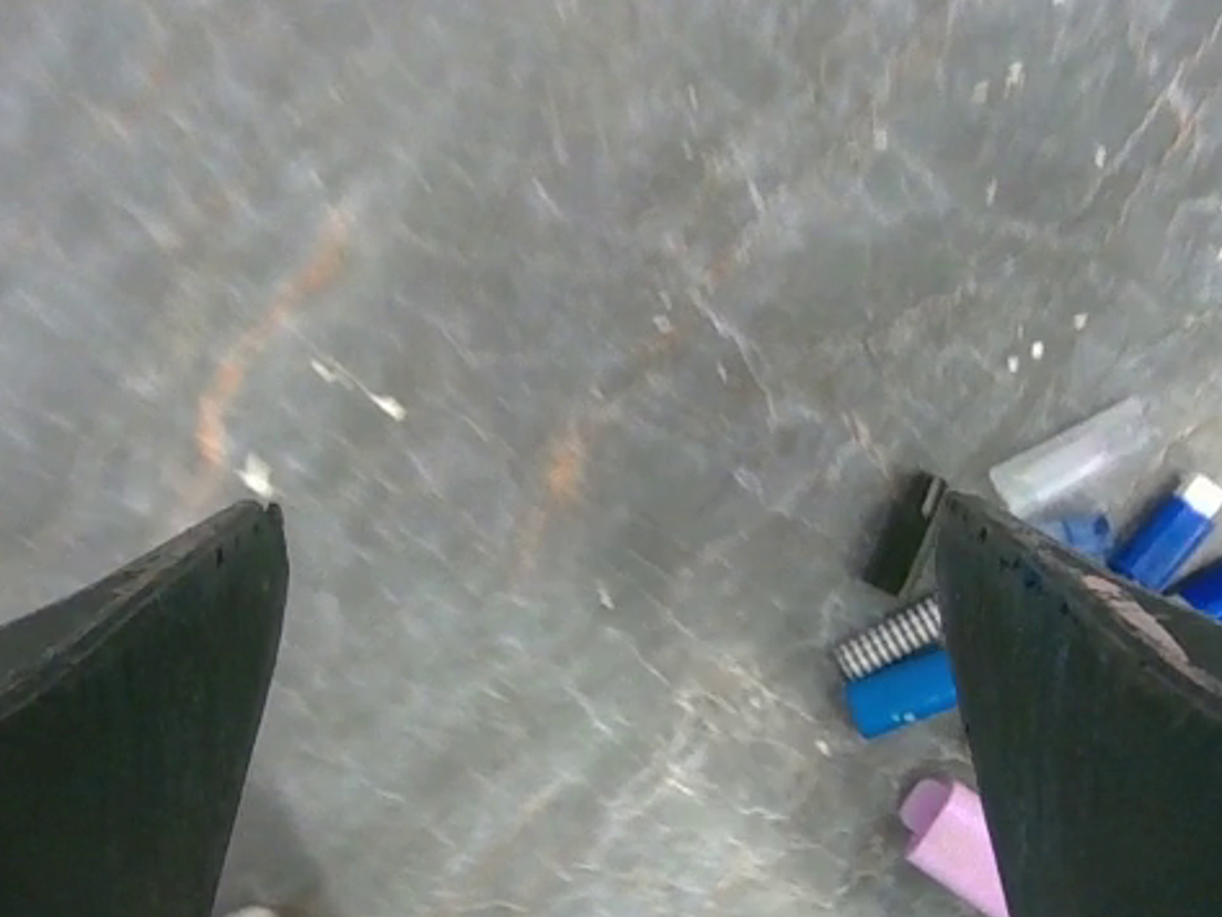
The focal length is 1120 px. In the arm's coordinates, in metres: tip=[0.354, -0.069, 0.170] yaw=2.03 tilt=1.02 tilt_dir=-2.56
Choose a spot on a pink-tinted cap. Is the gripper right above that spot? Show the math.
Pink-tinted cap: at (944, 809)
Where the gripper would land: (736, 524)
Gap right in the image ≈ 0.052 m
Gap up in the image ≈ -0.071 m
Image right, in the arm's axes = (cos(yaw), sin(yaw)) = (cos(2.03), sin(2.03)) = (-0.443, 0.896)
Image up, in the arm's axes = (-sin(yaw), cos(yaw)) = (-0.896, -0.443)
Move = gap right · image right + gap up · image up = 0.052 · (-0.443, 0.896) + (-0.071) · (-0.896, -0.443) = (0.041, 0.078) m
New position = tip + move = (0.354, -0.069) + (0.041, 0.078) = (0.395, 0.009) m
Distance to move = √(0.041² + 0.078²) = 0.088 m
Lined up (within 0.02 m)? 0.088 ≥ 0.02, so no
